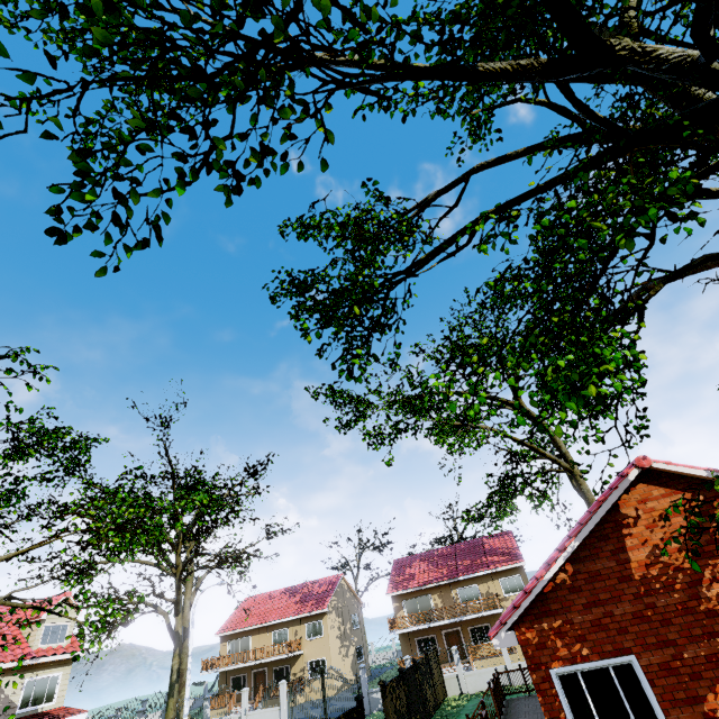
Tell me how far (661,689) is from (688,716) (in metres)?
0.54

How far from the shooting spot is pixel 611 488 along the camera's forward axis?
1033cm

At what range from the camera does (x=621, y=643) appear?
8.86 meters

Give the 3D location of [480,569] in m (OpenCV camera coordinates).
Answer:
(11.35, 19.69, 33.78)

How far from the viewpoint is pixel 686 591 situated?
890 centimetres

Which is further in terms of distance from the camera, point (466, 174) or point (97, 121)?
point (466, 174)

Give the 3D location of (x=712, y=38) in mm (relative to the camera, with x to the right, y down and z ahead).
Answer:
(1969, -1788, 2004)

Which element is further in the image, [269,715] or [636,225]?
[269,715]

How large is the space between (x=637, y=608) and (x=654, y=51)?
38.7 ft

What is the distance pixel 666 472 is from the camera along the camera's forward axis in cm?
1020

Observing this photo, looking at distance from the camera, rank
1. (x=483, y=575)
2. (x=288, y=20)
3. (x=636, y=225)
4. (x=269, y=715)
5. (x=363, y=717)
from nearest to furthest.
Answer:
(x=288, y=20) → (x=636, y=225) → (x=363, y=717) → (x=269, y=715) → (x=483, y=575)

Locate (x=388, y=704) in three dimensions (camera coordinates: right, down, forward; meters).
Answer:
(1.19, 14.30, 14.88)

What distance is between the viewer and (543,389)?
8.65 metres

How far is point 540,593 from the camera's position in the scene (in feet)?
32.4

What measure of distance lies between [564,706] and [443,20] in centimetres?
1381

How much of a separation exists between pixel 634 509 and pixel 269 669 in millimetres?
41332

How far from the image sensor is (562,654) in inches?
360

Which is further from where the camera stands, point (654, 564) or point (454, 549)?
point (454, 549)

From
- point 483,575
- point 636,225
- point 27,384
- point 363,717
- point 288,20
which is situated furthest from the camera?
point 483,575

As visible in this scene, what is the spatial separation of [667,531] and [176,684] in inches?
1303

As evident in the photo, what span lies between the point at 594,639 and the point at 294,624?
3738 cm

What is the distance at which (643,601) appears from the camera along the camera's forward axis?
9.09m

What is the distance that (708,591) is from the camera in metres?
8.77
